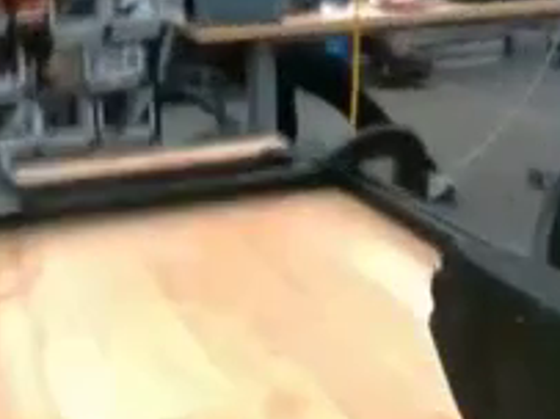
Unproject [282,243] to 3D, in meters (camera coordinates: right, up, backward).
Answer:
(-0.001, -0.025, -0.700)

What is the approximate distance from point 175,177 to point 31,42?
160.1cm

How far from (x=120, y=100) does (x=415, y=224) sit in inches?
68.98

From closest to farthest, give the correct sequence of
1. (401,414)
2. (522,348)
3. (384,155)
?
(522,348), (401,414), (384,155)

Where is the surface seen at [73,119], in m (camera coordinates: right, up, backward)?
(-0.554, 0.238, -2.347)

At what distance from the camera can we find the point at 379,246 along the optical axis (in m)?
0.695

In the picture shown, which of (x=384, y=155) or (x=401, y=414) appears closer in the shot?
(x=401, y=414)

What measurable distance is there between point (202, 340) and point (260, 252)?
5.51 inches

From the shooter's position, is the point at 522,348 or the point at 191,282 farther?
the point at 191,282

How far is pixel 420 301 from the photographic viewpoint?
610 mm

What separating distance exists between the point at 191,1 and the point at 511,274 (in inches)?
89.19

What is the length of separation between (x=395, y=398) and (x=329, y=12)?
201.5 centimetres

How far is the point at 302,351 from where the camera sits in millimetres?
543

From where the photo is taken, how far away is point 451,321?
10.9 cm

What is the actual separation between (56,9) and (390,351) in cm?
189.3

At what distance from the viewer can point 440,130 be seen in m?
3.735

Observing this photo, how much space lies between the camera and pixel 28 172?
83.2 cm

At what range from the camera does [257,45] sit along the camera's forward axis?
2535 millimetres

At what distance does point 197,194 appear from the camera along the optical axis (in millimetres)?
779

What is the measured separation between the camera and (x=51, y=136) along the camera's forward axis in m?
2.341

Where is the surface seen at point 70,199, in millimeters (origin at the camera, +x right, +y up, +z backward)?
(-177, 7, -744)

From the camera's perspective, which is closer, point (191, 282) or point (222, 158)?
point (191, 282)

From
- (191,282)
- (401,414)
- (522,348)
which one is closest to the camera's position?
(522,348)
